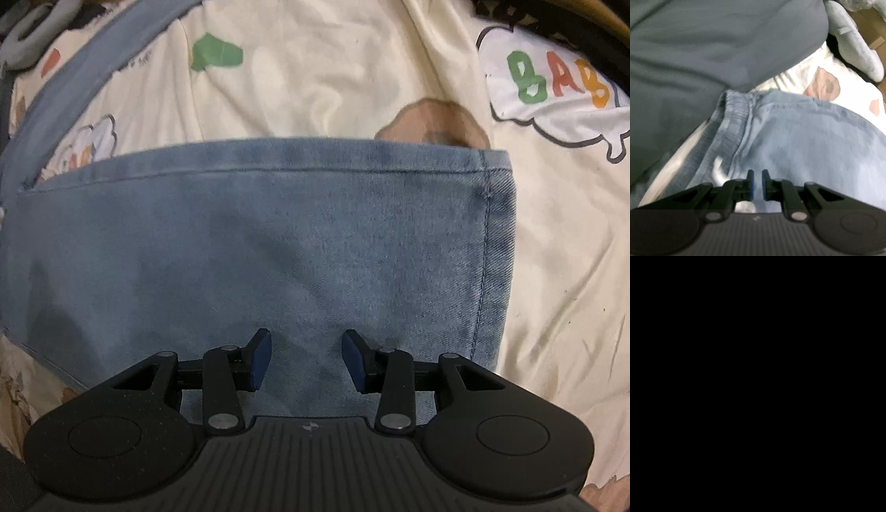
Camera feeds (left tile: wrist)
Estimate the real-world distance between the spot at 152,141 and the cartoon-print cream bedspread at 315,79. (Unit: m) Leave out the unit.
0.148
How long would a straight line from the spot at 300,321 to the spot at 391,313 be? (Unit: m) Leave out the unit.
0.051
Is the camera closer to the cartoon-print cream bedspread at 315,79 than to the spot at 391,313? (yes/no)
No
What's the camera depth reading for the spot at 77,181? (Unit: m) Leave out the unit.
0.229
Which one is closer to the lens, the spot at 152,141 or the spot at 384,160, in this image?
spot at 384,160
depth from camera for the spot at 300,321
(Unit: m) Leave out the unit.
0.162
